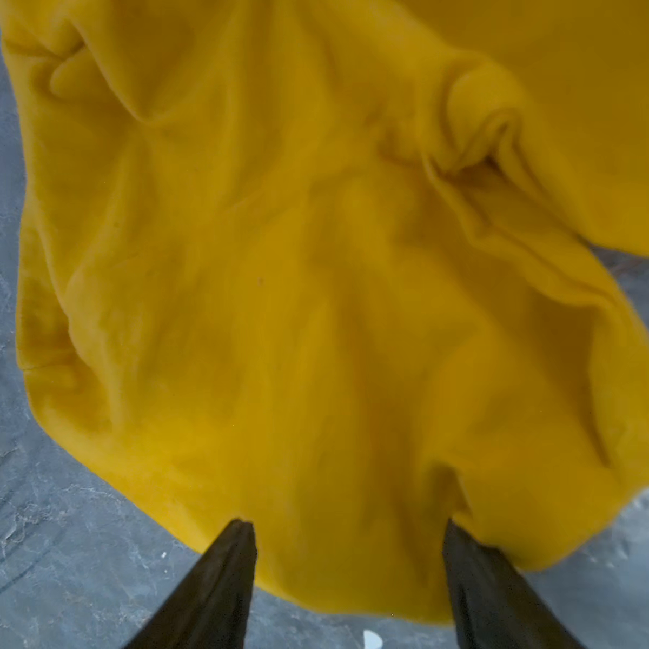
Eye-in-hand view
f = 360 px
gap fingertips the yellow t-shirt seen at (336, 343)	4.7 centimetres
